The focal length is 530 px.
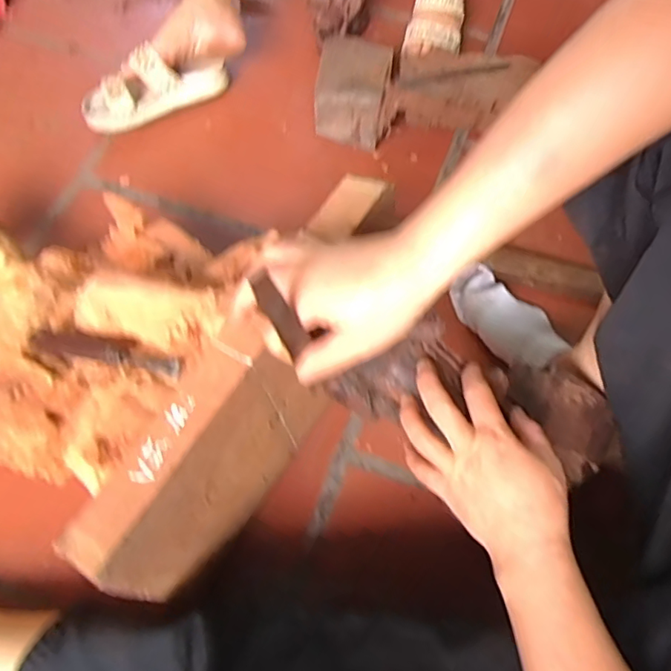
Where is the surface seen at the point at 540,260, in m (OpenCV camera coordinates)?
(0.263, -0.096, 0.674)

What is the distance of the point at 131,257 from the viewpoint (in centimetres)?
62.4

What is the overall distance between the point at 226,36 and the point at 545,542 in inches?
31.35

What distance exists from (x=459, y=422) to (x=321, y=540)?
8.61 inches

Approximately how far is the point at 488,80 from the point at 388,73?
0.142 m

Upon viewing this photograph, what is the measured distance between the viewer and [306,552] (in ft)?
1.627

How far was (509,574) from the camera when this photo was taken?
0.351 meters

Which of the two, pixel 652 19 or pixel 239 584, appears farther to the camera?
pixel 239 584

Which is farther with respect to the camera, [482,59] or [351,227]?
[482,59]

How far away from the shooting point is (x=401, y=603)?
0.435 meters

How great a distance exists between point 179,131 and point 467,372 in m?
0.615

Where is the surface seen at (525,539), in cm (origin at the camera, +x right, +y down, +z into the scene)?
(12.7, 13.6, 35.0)

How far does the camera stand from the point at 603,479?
51.2 cm

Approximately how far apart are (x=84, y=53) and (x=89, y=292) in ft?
2.134

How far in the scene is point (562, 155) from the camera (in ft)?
0.893

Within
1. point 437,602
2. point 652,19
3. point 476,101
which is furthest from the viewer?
point 476,101

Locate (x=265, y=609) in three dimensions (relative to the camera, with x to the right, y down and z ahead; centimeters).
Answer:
(-5.9, 22.9, 44.1)

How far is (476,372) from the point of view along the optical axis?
42.6 centimetres

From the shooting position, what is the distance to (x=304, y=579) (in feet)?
1.507

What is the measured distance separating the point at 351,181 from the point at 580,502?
37.5 centimetres

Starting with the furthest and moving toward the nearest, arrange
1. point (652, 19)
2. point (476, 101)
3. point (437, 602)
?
1. point (476, 101)
2. point (437, 602)
3. point (652, 19)

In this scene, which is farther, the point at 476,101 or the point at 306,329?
the point at 476,101

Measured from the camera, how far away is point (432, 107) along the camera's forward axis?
0.740 meters
